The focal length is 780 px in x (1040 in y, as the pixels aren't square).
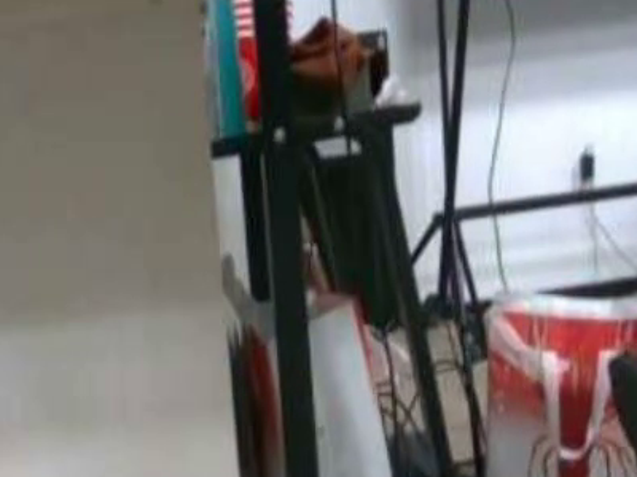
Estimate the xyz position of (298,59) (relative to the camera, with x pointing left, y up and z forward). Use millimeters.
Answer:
(24, 165, 998)

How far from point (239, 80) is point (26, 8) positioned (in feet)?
1.180

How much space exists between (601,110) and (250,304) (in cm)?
240.2

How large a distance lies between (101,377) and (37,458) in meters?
0.100

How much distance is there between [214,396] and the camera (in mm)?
847

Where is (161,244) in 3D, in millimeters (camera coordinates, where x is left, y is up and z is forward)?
(166, -6, 827)

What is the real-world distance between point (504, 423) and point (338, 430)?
16.87 inches

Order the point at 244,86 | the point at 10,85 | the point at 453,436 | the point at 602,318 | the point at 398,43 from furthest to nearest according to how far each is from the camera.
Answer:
1. the point at 398,43
2. the point at 453,436
3. the point at 602,318
4. the point at 244,86
5. the point at 10,85

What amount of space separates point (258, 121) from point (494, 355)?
2.078 ft

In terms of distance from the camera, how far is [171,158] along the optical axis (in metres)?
0.824

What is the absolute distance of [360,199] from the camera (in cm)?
273.7

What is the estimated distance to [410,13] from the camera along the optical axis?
9.665ft

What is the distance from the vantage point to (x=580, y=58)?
315.8 centimetres

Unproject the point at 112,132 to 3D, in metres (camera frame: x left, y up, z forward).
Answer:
(0.215, 0.083, 0.811)

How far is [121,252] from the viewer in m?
0.820

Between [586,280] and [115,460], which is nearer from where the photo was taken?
[115,460]

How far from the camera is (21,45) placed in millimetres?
790

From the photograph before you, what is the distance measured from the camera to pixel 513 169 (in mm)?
3148

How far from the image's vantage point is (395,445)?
1.516 meters

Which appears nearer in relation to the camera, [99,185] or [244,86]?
[99,185]

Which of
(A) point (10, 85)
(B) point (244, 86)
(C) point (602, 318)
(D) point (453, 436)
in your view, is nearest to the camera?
(A) point (10, 85)

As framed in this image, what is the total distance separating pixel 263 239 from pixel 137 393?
0.384 m

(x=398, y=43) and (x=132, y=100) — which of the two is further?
(x=398, y=43)
